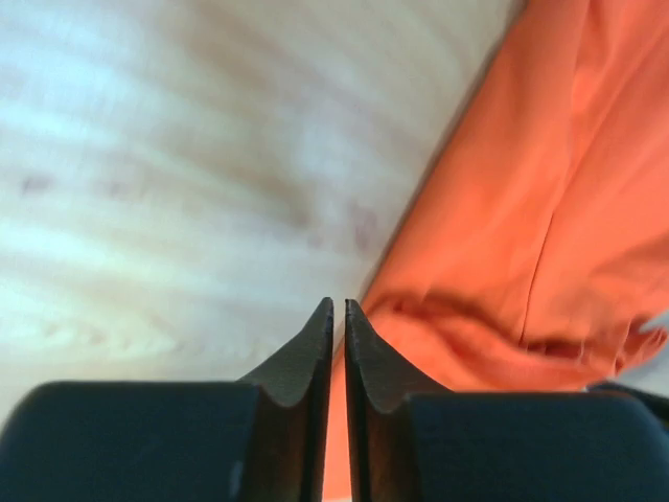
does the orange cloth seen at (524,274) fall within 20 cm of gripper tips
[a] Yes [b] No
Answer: [a]
